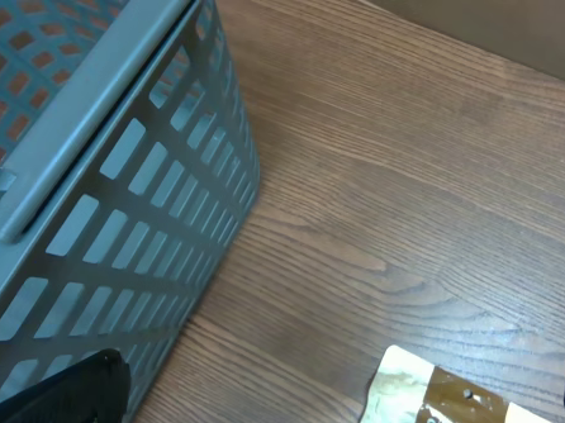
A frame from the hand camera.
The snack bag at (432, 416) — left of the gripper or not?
nope
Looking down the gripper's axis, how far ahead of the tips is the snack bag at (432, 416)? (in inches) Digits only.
6.6
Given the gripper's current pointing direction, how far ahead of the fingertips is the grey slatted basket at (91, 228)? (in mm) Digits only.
84
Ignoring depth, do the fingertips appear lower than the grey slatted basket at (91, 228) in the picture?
yep
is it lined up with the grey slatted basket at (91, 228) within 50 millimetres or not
nope
